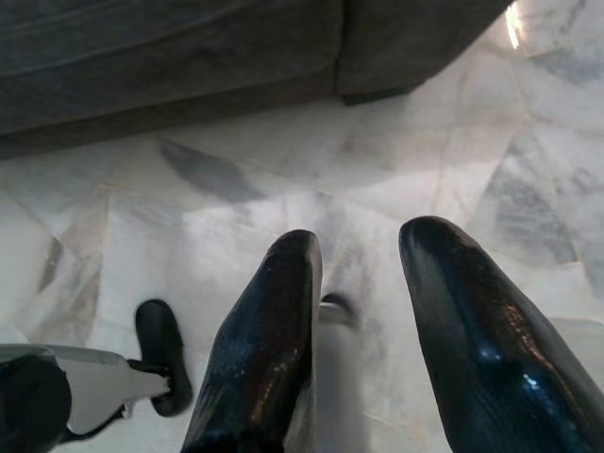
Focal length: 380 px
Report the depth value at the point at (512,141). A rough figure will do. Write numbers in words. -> six hundred forty-six millimetres
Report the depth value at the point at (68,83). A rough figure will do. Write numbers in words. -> three hundred forty-six millimetres
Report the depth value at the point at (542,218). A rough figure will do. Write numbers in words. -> six hundred thirty-one millimetres
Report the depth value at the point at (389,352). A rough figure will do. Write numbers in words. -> six hundred six millimetres
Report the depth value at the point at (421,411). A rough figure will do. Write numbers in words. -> five hundred ninety-four millimetres
